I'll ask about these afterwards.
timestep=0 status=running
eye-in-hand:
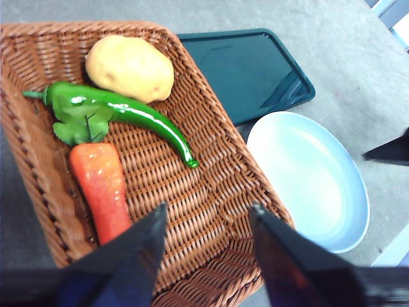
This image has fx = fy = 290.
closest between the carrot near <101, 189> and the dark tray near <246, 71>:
The carrot
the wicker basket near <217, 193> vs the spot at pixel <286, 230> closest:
The spot at pixel <286, 230>
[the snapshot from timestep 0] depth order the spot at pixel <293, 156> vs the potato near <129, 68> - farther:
The spot at pixel <293, 156>
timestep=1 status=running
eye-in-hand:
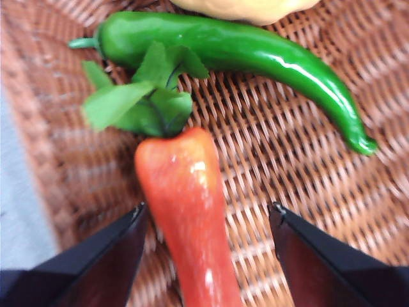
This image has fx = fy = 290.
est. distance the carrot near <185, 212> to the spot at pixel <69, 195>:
2.1 inches
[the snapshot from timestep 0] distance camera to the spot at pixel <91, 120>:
11.1 inches
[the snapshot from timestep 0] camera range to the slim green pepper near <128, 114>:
11.7 inches
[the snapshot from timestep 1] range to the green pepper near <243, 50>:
6.3 inches
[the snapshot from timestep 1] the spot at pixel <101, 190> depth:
5.6 inches
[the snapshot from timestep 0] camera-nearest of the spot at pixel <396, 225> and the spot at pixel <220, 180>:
The spot at pixel <220, 180>
